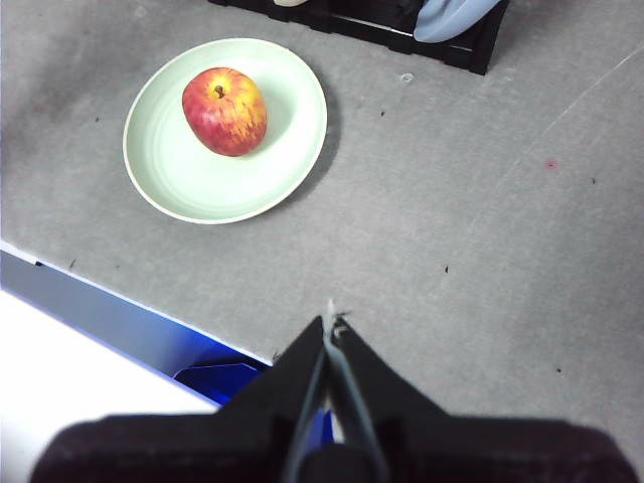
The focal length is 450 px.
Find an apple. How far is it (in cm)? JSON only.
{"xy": [224, 108], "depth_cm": 38.4}
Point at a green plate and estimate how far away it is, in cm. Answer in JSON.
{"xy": [195, 185], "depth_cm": 43.9}
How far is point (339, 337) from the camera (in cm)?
11.3
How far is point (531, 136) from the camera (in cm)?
41.4
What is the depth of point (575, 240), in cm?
38.1
